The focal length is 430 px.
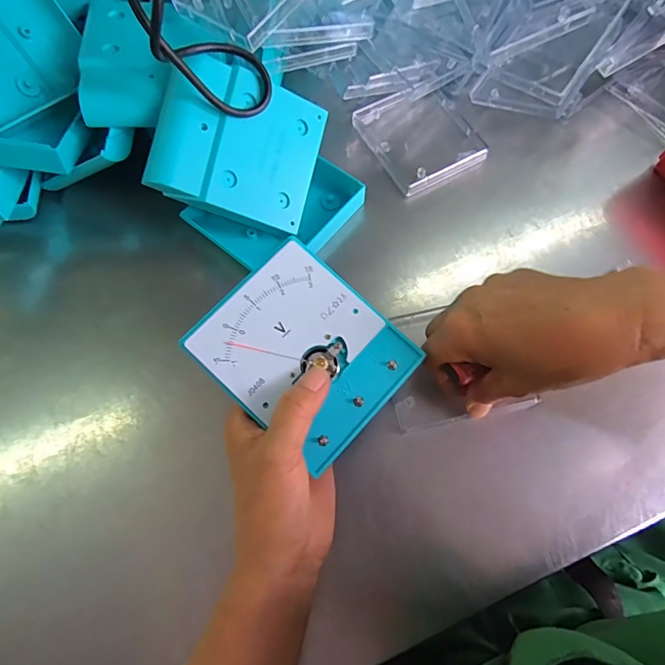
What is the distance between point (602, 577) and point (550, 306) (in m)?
0.237

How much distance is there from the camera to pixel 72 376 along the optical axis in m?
0.314

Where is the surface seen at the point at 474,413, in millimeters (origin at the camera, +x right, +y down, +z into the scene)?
(95, 54, 285)

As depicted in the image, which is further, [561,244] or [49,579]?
[561,244]

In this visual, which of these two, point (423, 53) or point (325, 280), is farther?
point (423, 53)

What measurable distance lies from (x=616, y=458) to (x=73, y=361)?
0.391m

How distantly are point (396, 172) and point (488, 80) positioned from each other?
0.120 meters

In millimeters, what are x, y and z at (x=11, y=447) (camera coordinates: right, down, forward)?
(-227, 81, 301)

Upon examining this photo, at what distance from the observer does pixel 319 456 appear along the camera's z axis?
24.4 centimetres

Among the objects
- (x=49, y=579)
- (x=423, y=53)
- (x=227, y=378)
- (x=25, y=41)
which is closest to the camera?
(x=227, y=378)

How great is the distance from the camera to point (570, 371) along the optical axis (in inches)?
8.27

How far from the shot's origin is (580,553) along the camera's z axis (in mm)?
269

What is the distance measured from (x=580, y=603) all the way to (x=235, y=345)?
0.313m

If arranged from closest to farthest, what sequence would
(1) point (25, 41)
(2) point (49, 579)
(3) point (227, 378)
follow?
(3) point (227, 378) → (2) point (49, 579) → (1) point (25, 41)

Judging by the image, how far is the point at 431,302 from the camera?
33.4 centimetres

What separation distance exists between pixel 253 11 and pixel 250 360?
0.292 meters

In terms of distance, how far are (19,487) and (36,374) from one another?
0.078 m

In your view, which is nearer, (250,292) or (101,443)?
(250,292)

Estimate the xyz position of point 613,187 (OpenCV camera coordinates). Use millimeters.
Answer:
(238, -123, 362)

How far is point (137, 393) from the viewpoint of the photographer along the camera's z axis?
1.021 ft

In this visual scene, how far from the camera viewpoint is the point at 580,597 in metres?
0.318

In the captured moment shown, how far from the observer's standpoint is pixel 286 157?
324 millimetres

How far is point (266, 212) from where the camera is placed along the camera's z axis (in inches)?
12.76
